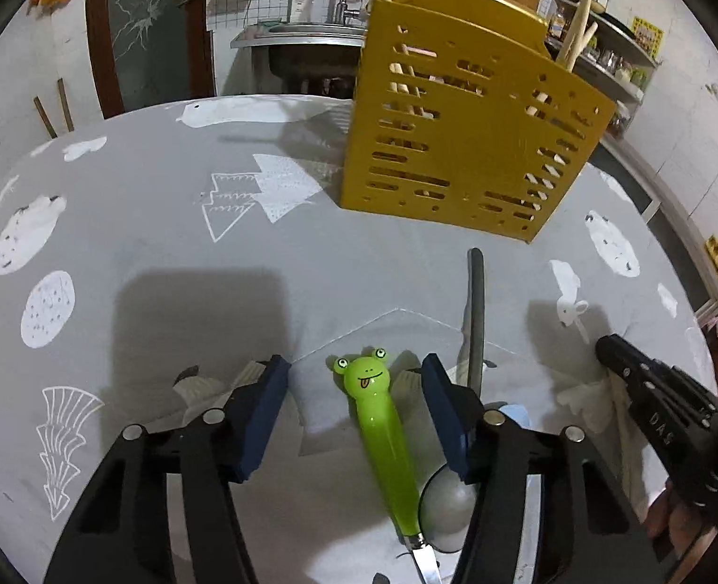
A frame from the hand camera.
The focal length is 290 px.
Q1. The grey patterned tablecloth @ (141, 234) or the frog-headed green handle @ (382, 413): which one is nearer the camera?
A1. Of the grey patterned tablecloth @ (141, 234) and the frog-headed green handle @ (382, 413), nearest the camera position is the frog-headed green handle.

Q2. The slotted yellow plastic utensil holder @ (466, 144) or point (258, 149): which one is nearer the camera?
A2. Of the slotted yellow plastic utensil holder @ (466, 144) and point (258, 149), nearest the camera position is the slotted yellow plastic utensil holder @ (466, 144).

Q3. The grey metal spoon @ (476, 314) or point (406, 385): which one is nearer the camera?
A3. Of the grey metal spoon @ (476, 314) and point (406, 385), nearest the camera position is point (406, 385).

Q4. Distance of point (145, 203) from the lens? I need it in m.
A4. Point (145, 203) has a depth from the camera of 0.16 meters.

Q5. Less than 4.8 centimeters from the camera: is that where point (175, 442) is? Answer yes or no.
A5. no

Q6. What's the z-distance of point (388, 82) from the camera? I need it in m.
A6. The depth of point (388, 82) is 0.11 meters.

